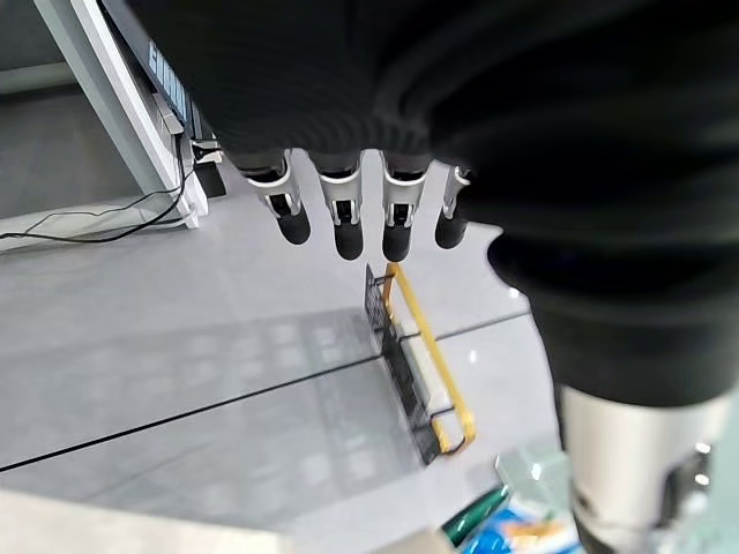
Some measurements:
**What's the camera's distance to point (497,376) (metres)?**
around 0.553 metres

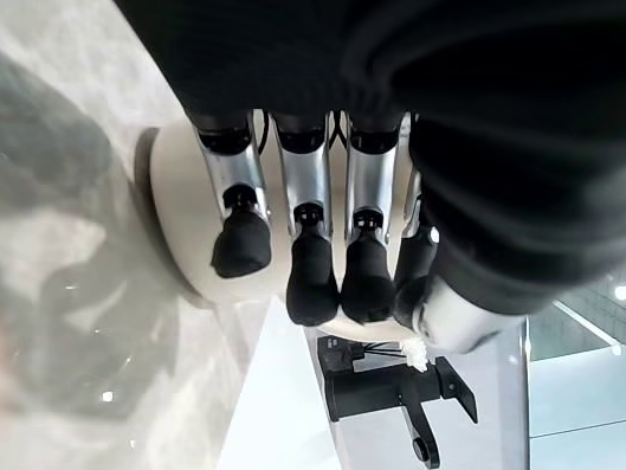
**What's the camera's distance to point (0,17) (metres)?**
around 0.092 metres

